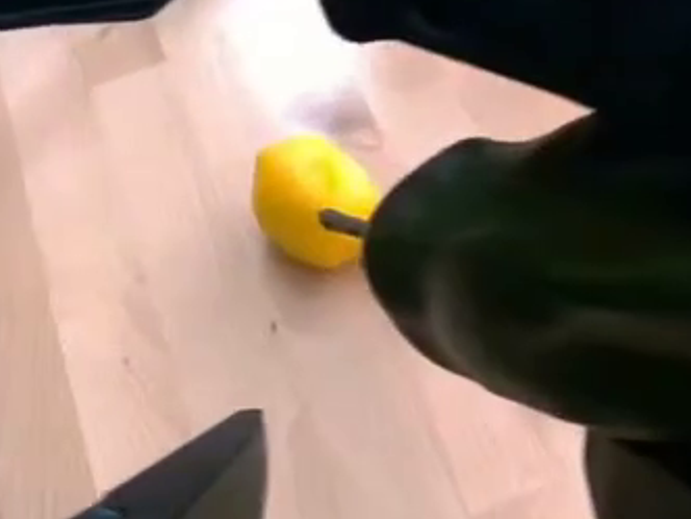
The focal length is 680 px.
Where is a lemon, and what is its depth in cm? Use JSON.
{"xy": [313, 178], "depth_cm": 31.8}
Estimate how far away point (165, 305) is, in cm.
34.5
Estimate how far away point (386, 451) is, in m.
0.30
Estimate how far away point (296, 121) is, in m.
0.40
